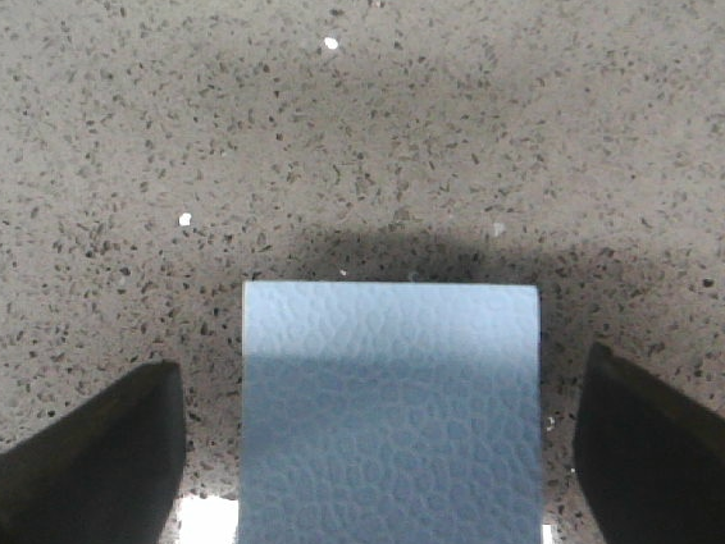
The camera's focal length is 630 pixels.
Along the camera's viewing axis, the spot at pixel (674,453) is 8.1cm out.
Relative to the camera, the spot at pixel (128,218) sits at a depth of 19.4cm.
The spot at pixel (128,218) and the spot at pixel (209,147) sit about 3.3cm from each other.
